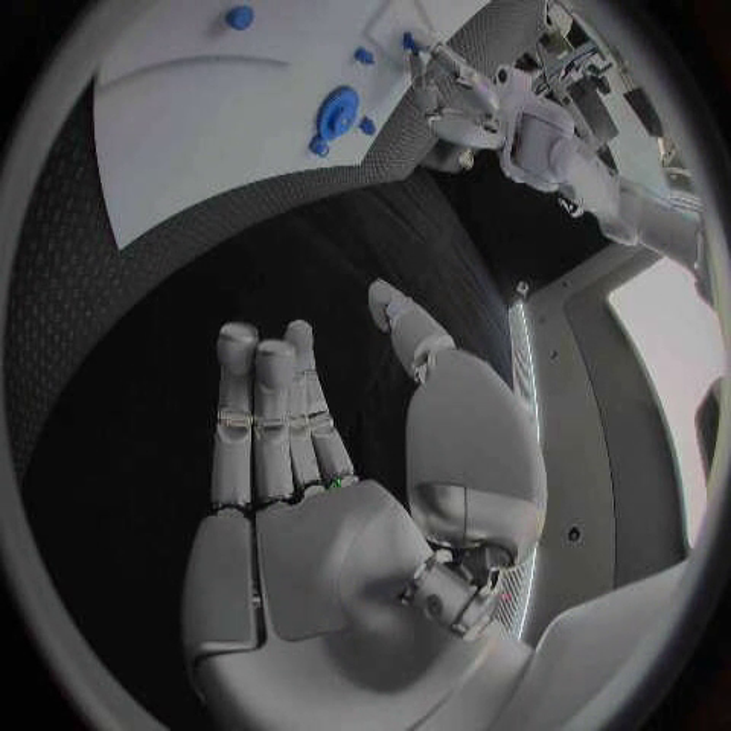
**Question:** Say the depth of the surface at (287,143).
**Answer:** 168 mm

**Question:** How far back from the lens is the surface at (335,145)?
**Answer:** 231 mm

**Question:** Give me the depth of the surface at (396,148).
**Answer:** 384 mm

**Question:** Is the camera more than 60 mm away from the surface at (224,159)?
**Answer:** yes

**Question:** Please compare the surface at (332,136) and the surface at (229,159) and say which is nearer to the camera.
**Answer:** the surface at (229,159)

